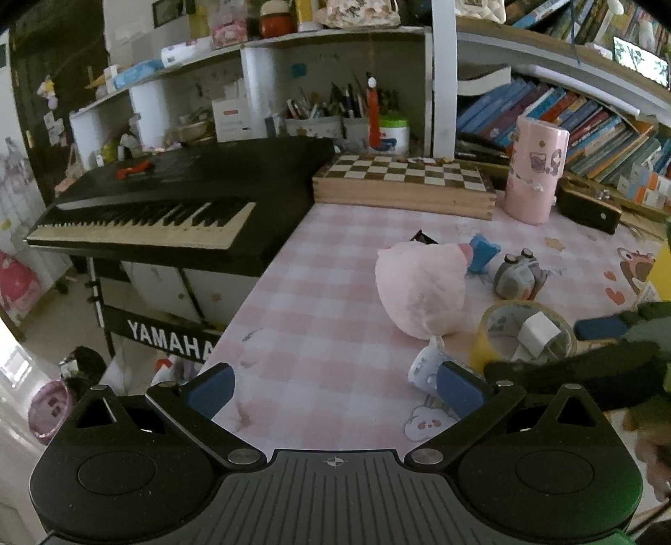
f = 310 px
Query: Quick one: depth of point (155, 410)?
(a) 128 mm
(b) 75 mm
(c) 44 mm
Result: (b)
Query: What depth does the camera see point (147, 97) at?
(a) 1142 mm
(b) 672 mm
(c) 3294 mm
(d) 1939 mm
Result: (b)
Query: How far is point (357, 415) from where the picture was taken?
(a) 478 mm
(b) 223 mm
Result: (b)
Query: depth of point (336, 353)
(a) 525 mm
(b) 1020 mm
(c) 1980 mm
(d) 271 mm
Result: (d)
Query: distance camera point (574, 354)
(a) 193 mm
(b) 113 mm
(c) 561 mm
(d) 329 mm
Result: (a)
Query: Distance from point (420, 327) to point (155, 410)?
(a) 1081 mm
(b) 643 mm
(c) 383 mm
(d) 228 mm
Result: (d)
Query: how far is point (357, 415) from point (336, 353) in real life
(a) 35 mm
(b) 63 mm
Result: (b)
